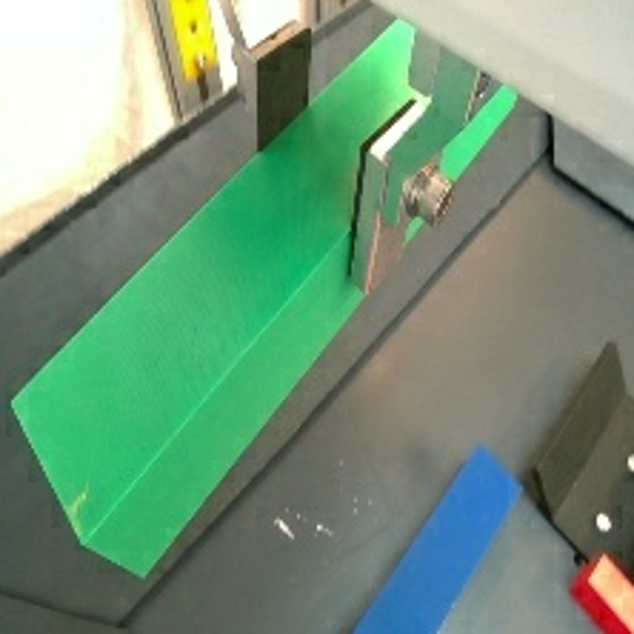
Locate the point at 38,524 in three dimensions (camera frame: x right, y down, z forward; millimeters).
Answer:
(-187, 105, 291)

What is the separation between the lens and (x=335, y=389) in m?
0.406

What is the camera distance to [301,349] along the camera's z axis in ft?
0.505

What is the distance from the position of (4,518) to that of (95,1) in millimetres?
272

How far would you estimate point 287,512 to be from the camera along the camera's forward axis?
0.360 metres

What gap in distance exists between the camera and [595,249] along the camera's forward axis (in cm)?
47.5

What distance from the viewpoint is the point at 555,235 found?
0.483m

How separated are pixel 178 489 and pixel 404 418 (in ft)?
0.955

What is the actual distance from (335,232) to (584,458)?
0.324m

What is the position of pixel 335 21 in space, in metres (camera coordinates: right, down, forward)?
(0.017, -0.205, 0.408)

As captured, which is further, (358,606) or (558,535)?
(558,535)

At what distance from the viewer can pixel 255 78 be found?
0.460 ft

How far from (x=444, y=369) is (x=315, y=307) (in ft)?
0.966

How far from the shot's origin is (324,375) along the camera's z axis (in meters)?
0.392

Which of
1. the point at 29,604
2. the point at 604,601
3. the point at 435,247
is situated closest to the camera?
the point at 29,604

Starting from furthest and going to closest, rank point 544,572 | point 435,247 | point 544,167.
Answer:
1. point 544,167
2. point 435,247
3. point 544,572

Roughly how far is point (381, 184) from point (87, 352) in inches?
3.51

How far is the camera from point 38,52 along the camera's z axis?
0.958ft

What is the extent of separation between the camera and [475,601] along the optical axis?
0.334 m

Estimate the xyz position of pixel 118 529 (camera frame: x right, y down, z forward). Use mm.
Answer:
(-51, 41, 114)

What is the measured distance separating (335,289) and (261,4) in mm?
391

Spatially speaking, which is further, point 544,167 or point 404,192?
point 544,167

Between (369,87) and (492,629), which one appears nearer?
(369,87)
